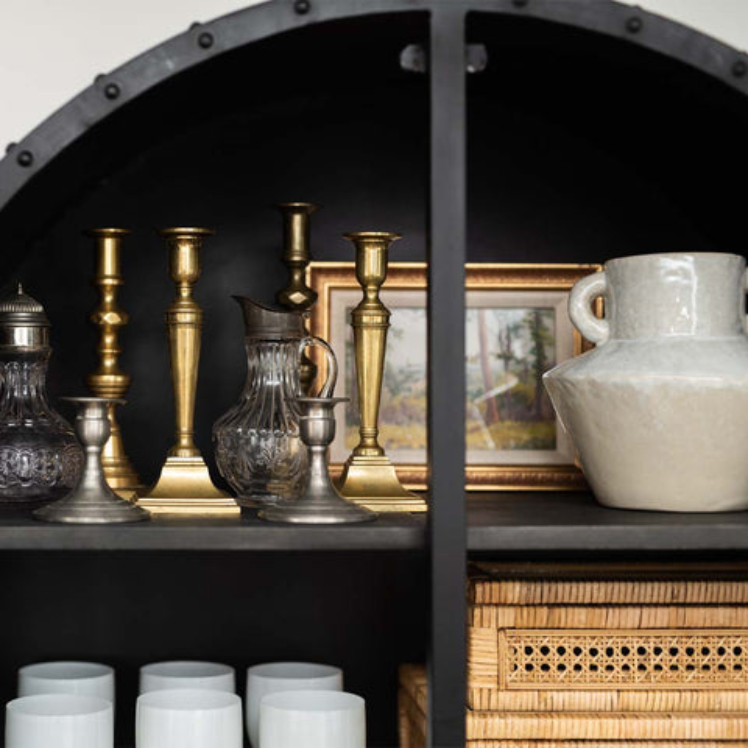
From one end to the other, the short brass candlestick at (186, 362) is roughly 0.22 m.
The overall length of the glass pitcher at (268, 409) works out to 0.16 m.
The vector from the short brass candlestick at (186, 362) to the glass pitcher at (268, 409) has a length of 0.08 m.
